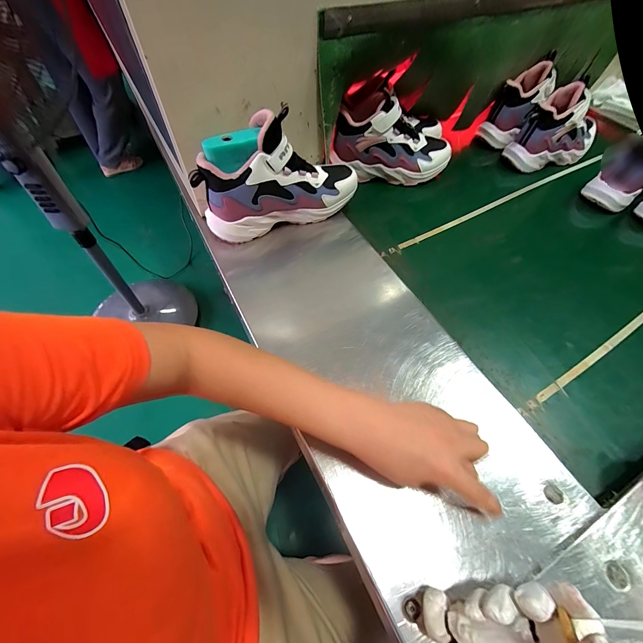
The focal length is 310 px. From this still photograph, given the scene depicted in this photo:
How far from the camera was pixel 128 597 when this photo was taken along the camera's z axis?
180 millimetres

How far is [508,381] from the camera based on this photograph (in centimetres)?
42.2

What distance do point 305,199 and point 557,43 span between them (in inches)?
25.22

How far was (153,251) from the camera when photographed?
1521mm

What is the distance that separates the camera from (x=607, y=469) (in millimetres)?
364

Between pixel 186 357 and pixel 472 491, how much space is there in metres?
0.28

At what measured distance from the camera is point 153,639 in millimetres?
180

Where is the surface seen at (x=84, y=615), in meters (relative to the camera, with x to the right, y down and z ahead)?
(-0.120, 0.149, 0.158)

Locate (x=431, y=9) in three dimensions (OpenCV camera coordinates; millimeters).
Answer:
(160, -453, 452)

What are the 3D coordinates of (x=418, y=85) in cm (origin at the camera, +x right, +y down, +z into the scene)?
(18.5, -45.2, 59.7)

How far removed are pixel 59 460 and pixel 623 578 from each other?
46.2cm

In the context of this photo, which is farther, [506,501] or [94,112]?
[94,112]

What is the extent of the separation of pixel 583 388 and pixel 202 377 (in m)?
0.49

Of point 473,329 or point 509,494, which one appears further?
point 473,329

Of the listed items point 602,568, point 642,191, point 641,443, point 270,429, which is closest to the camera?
point 602,568

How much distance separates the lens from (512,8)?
0.52 m

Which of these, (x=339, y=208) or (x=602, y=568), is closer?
(x=602, y=568)

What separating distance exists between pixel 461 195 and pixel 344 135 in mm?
297

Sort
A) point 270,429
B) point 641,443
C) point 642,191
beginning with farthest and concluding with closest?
point 642,191 → point 270,429 → point 641,443

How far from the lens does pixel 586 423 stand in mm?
396

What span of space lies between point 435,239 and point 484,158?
34.1 centimetres

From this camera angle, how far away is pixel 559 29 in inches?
23.92

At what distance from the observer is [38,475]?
0.17 metres
